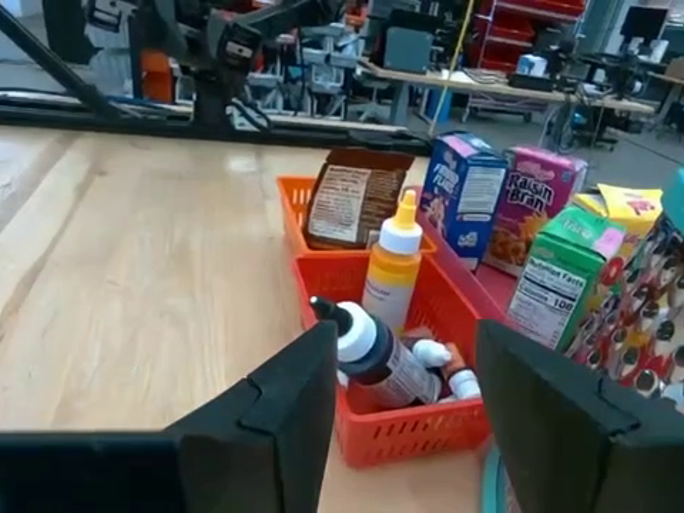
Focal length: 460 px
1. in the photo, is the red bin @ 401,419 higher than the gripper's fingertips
no
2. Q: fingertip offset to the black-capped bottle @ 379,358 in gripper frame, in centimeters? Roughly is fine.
left 0cm, down 8cm, forward 11cm
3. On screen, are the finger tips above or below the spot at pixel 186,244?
below
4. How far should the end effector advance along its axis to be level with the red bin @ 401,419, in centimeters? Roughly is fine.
9cm
